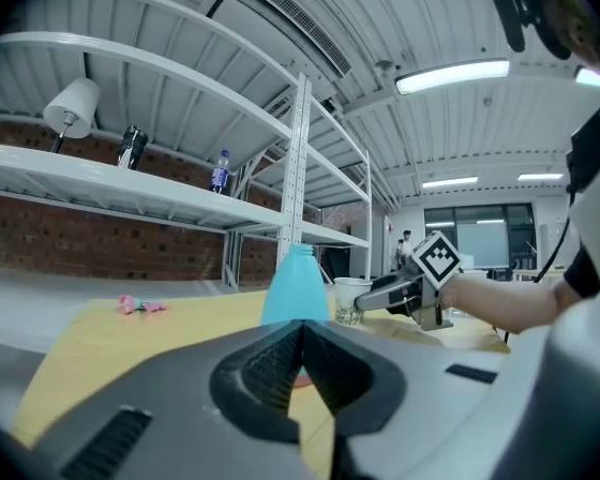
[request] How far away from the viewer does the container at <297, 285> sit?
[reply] The container at <297, 285> appears at a camera distance of 5.9in.
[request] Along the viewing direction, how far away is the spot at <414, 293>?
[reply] The estimated depth of the spot at <414, 293> from the camera is 8.6in.
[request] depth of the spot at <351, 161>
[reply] From the look of it, the spot at <351, 161> is 57.8in from the camera.
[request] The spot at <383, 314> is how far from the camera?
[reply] The spot at <383, 314> is at a depth of 13.2in.
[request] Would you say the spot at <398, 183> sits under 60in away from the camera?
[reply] no
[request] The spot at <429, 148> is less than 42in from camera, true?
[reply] no
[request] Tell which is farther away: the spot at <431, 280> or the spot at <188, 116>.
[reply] Comparing how far the spot at <431, 280> and the spot at <188, 116> are from the camera, the farther is the spot at <188, 116>.
